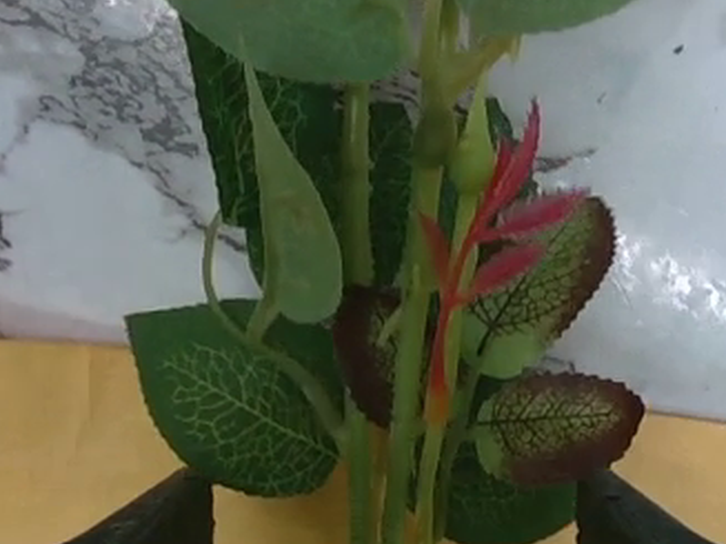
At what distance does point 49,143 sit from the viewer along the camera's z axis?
16.6cm

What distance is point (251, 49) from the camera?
0.119 meters

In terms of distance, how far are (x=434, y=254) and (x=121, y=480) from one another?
88 mm

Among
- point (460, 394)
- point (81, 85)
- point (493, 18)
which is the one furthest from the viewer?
point (81, 85)

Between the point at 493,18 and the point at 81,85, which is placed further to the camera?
the point at 81,85

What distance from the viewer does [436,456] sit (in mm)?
139

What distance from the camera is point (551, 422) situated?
0.137m

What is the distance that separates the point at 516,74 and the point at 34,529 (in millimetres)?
128

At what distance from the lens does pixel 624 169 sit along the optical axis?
15.9 cm

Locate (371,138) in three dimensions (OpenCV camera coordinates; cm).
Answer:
(0.2, -2.1, 14.0)

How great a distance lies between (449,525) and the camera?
0.150m

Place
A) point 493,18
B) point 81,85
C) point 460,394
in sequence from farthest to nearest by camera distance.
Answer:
point 81,85 > point 460,394 > point 493,18

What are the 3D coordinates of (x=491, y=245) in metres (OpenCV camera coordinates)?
(0.018, -0.003, 0.118)

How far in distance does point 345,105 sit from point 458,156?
0.95 inches

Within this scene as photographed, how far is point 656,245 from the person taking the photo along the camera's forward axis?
0.160m

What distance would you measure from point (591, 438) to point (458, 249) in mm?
41

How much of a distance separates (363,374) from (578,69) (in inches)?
2.68

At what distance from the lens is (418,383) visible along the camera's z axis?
0.440ft

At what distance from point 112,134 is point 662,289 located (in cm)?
10.5

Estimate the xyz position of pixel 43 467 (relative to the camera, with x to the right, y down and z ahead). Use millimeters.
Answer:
(-63, 38, 172)

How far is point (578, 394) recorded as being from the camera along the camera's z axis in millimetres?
138

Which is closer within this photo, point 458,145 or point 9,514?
point 458,145

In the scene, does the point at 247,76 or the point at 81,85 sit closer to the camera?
the point at 247,76
